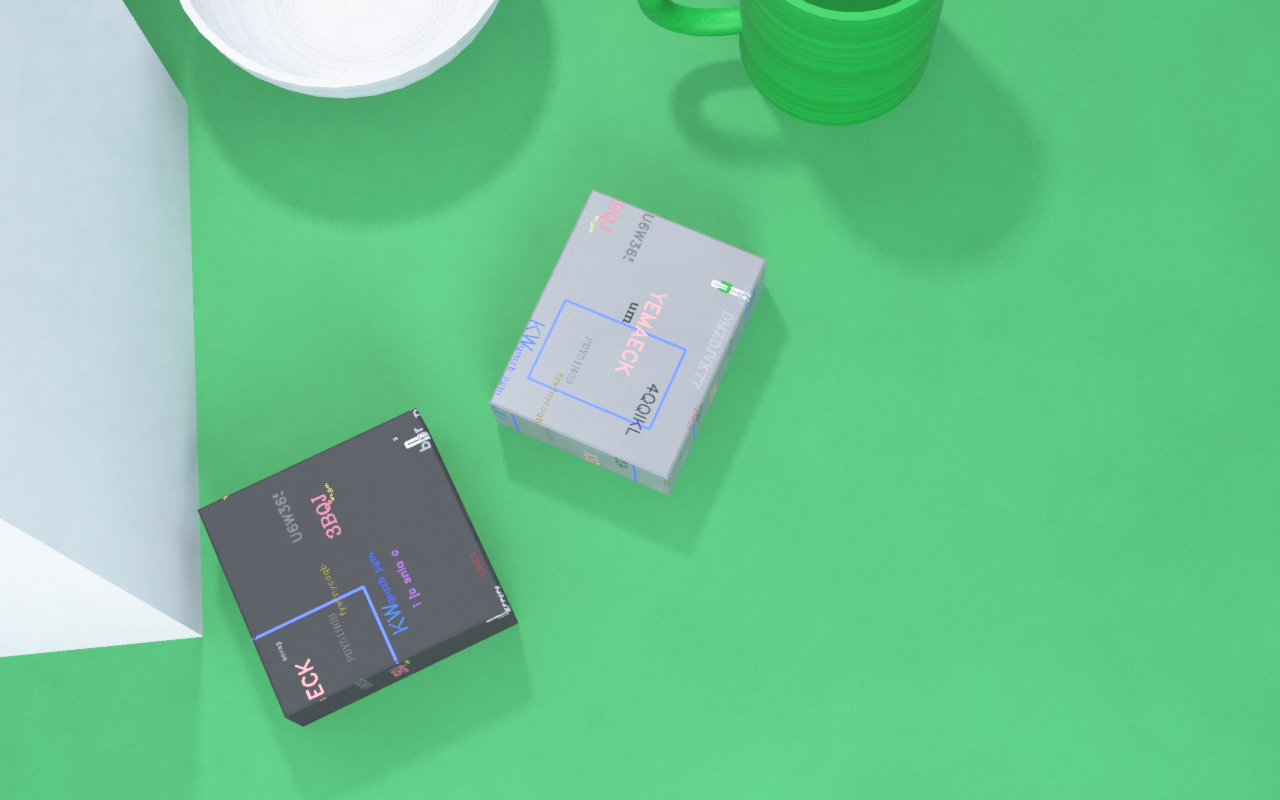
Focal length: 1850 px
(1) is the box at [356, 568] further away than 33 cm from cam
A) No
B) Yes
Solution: B
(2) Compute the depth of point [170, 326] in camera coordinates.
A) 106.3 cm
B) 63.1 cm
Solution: B
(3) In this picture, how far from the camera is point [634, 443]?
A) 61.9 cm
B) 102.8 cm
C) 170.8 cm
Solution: A
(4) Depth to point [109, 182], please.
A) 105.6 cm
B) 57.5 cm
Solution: B
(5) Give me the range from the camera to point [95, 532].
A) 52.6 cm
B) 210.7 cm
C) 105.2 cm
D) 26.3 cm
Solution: A
